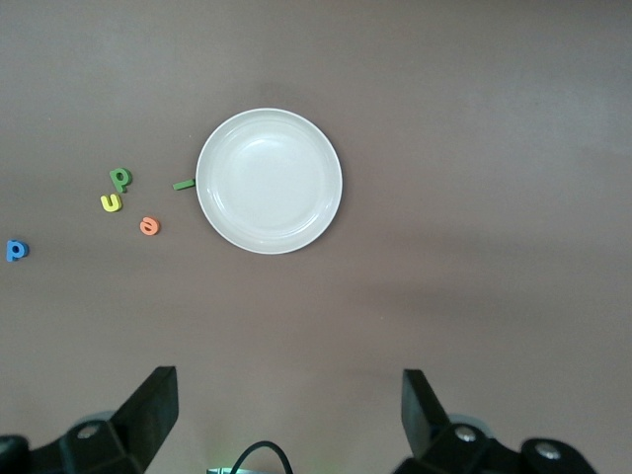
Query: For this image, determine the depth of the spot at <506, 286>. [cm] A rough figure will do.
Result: roughly 57 centimetres
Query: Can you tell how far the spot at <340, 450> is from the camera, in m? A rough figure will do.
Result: roughly 0.65 metres
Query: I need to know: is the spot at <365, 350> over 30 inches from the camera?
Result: no
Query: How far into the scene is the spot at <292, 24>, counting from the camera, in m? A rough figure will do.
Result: roughly 0.49 metres
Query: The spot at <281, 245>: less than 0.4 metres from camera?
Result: no
